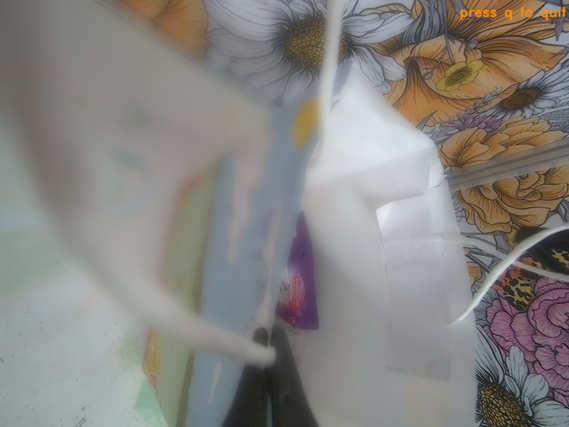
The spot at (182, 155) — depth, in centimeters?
33.6 centimetres
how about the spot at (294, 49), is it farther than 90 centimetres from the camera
no
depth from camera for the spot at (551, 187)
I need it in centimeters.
57.7 centimetres
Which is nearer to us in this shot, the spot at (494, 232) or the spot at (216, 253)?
the spot at (216, 253)
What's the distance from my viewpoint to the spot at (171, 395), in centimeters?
16.7 centimetres
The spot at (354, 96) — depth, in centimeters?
13.8 centimetres
